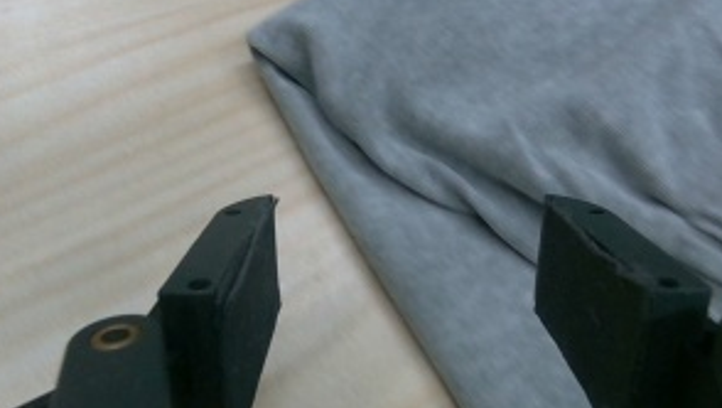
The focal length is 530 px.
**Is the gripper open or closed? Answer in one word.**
Open

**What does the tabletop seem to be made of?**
The tabletop seems to be made of light-coloured wood.

**Could you estimate how far the grey garment at (607, 84) is from the camera? Use centimetres. Leave out the unit.**
17.6

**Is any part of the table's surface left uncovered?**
Yes, part of the table's surface is bare.

**From this vantage point, how far off is point (335, 23)? Use centimetres. Leave out the unit.**
16.6

